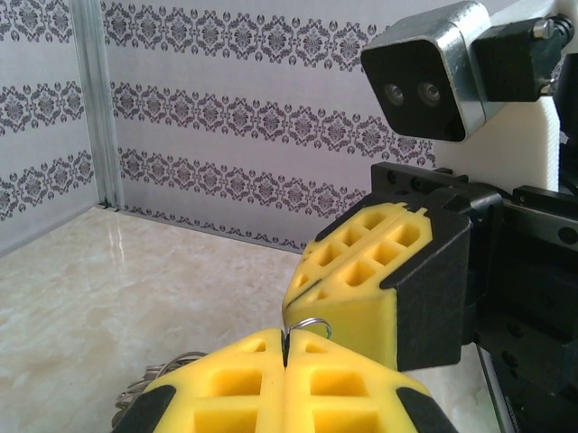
Is the spot at (88, 115) less than 200 centimeters away from where the picture was taken?
=> Yes
Does the spot at (302, 45) lie beyond 25 centimeters of the camera?
=> Yes
Could you estimate how far the spot at (45, 30) is from the camera?
=> About 58.7 centimeters
Now determine: the spot at (524, 322) or the spot at (284, 16), which is farther from the camera?
=> The spot at (284, 16)
